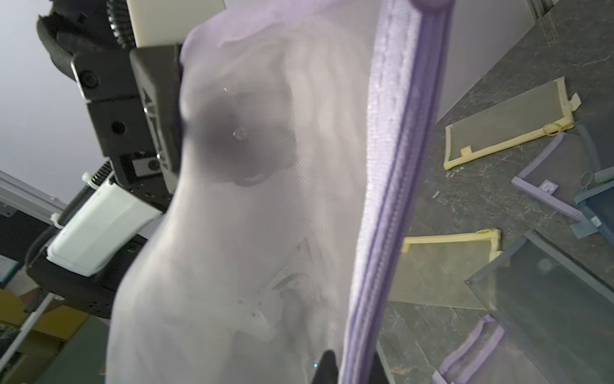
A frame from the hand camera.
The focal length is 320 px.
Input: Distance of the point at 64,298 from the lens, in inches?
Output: Depth: 14.5 in.
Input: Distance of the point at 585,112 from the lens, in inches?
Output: Depth: 17.7 in.
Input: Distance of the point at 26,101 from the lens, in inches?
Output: Depth: 25.5 in.
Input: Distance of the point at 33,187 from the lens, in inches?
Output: Depth: 28.4 in.
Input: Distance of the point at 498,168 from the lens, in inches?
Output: Depth: 20.4 in.
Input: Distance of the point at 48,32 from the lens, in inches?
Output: Depth: 7.6 in.
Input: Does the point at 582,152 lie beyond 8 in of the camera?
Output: yes
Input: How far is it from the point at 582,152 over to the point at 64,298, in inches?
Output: Just about 26.7 in.
